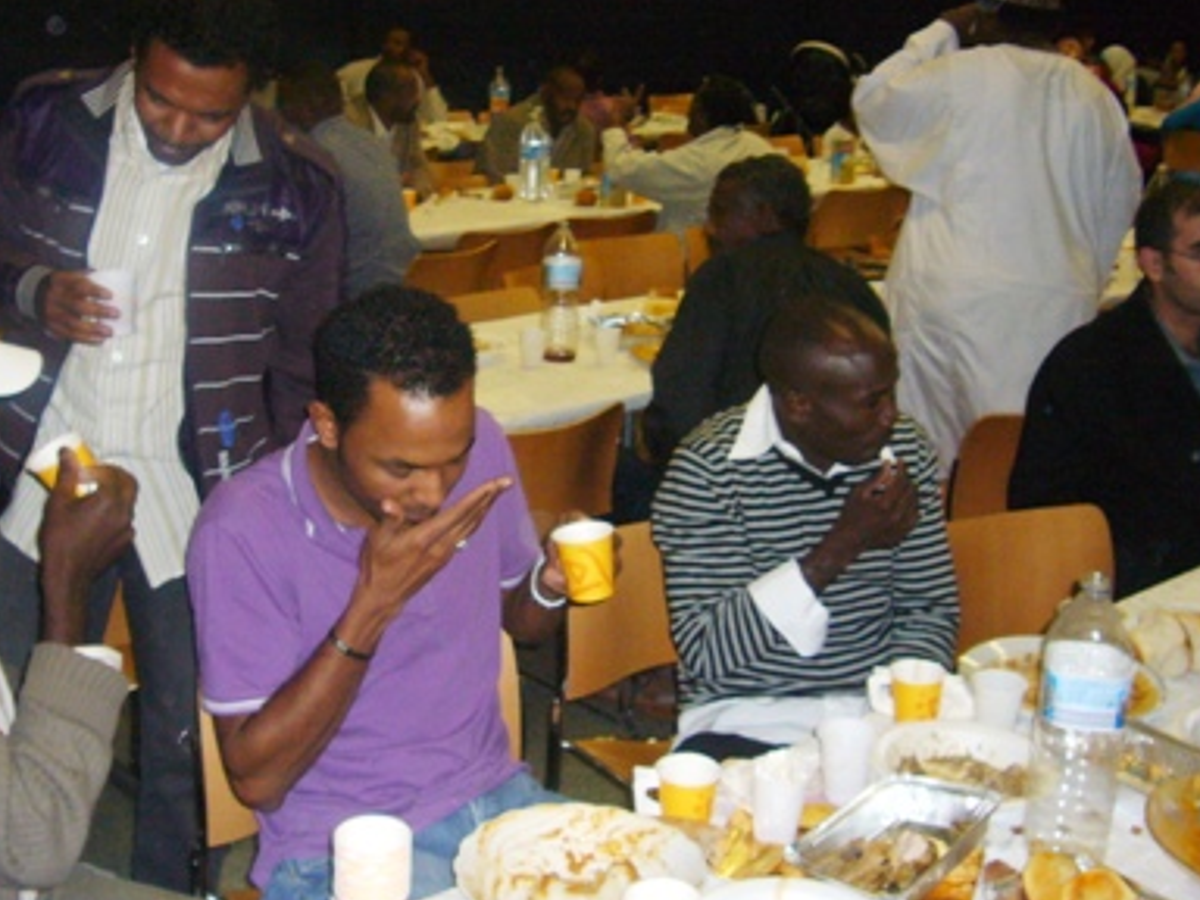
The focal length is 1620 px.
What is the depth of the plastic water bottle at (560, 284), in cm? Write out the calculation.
Endpoints: (563, 224), (563, 362)
Physical size ~ 31.2 cm
Apparent size = 362 - 224 = 138 px
Distance = focal length * physical size / apparent size = 1620 * 31.2 / 138 = 366.3 cm
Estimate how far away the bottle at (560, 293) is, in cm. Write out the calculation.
Endpoints: (565, 224), (557, 362)
Physical size ~ 30.9 cm
Apparent size = sqrt((565 - 557)**2 + (362 - 224)**2) = 138 px
Distance = focal length * physical size / apparent size = 1620 * 30.9 / 138 = 362.7 cm
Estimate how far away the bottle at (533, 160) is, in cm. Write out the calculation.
Endpoints: (537, 107), (534, 201)
Physical size ~ 33.8 cm
Apparent size = sqrt((537 - 534)**2 + (201 - 107)**2) = 94 px
Distance = focal length * physical size / apparent size = 1620 * 33.8 / 94 = 582.5 cm
